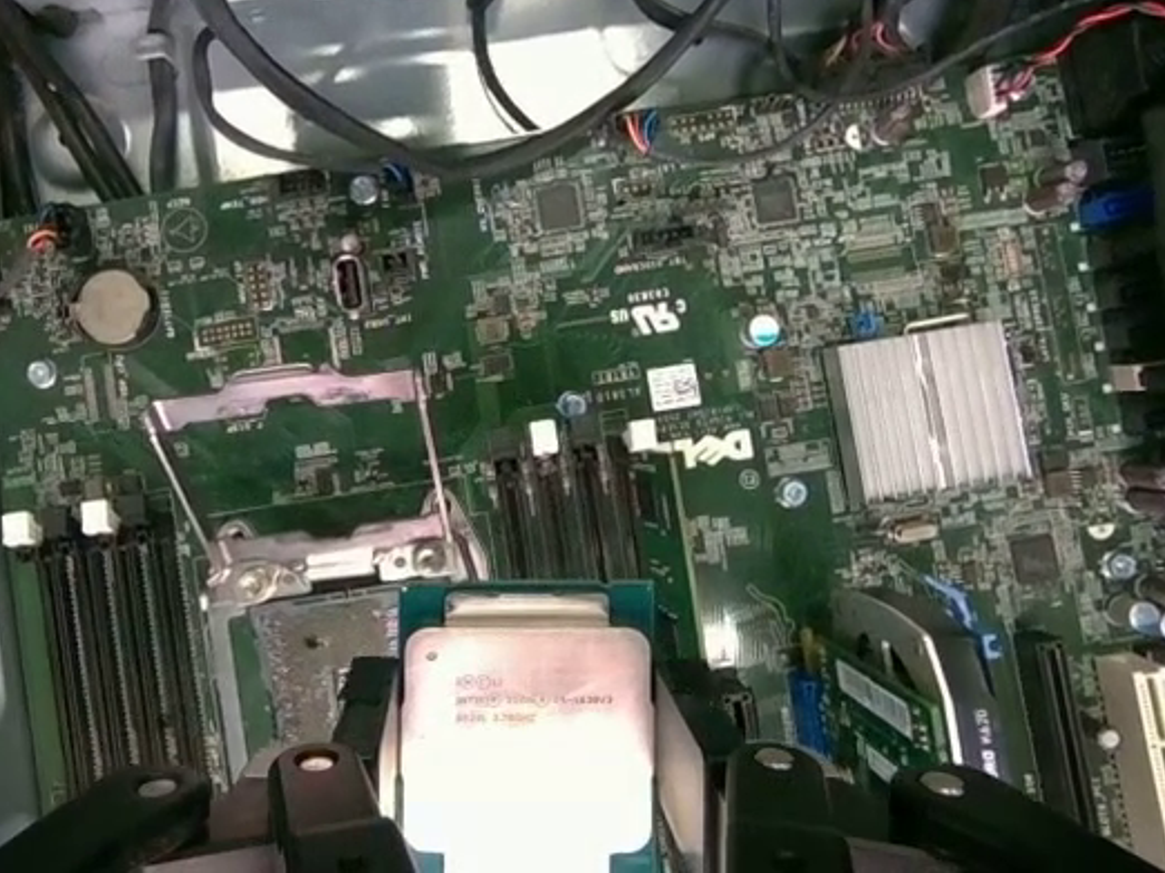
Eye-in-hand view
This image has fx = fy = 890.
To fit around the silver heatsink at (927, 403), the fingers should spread 4.6 centimeters.
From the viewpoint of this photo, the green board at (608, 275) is 24.0 centimeters away.
